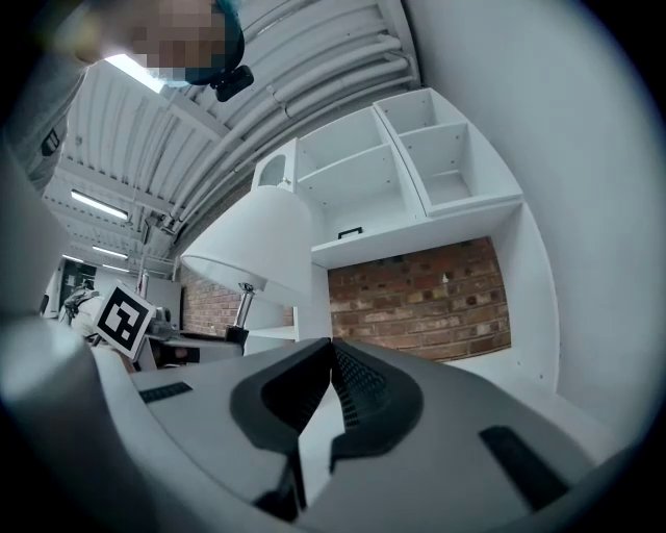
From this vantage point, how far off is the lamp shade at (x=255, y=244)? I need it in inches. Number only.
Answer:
6.3
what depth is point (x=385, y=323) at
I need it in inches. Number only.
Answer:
24.4
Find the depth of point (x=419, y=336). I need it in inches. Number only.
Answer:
21.6
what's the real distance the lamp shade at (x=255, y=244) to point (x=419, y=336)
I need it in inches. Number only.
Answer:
25.8
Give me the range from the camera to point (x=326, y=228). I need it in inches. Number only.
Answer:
29.9
